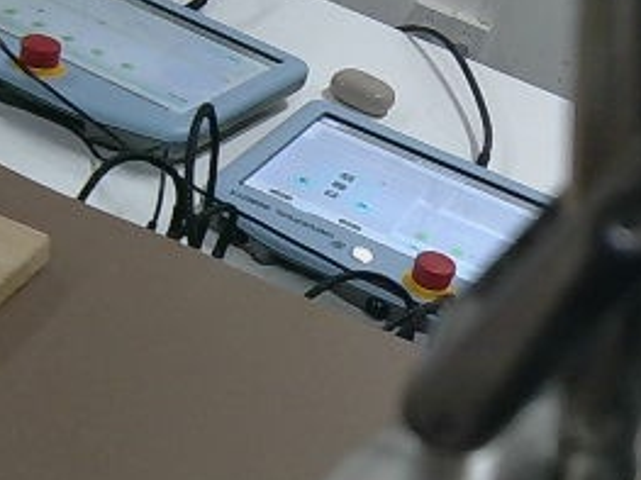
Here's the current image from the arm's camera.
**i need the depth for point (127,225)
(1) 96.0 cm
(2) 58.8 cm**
(2)

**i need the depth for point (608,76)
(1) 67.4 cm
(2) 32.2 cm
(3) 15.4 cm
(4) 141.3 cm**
(3)

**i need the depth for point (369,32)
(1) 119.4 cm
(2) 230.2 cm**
(1)

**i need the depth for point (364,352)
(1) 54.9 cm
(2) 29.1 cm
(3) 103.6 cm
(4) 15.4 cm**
(1)

